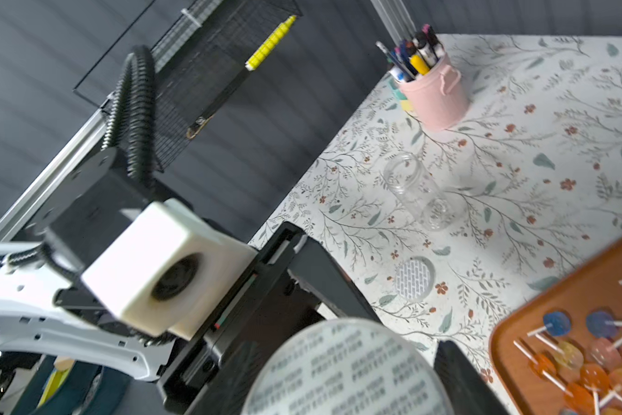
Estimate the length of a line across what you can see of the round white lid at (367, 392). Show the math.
Physical span ~ 4.5 cm
Edge pixels: (249, 392), (444, 392)
Apparent span = 444 - 249 = 195 px
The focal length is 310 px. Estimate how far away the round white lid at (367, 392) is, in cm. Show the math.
Distance from the camera = focal length * physical span / apparent span = 310 * 4.5 / 195 = 7.2 cm
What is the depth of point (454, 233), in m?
0.45
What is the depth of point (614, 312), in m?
0.30
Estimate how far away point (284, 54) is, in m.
0.71
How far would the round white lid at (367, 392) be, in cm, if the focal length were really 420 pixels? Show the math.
Distance from the camera = focal length * physical span / apparent span = 420 * 4.5 / 195 = 9.7 cm
